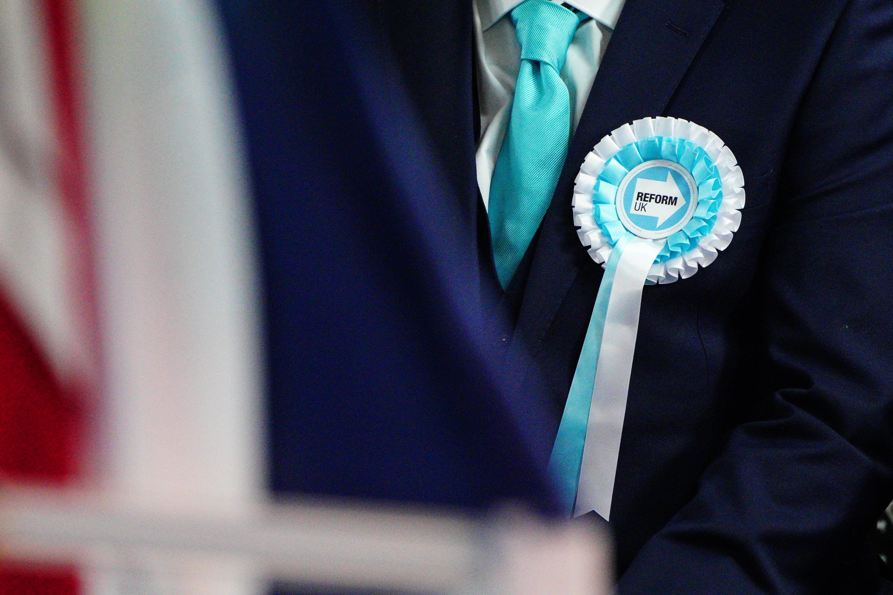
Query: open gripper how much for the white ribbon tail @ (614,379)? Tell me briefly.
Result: It measures about 22 millimetres.
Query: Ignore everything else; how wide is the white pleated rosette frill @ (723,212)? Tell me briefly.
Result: Something like 112 millimetres.
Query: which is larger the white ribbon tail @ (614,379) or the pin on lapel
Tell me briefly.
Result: It's the pin on lapel.
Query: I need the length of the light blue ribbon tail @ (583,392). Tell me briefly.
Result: 190 millimetres end to end.
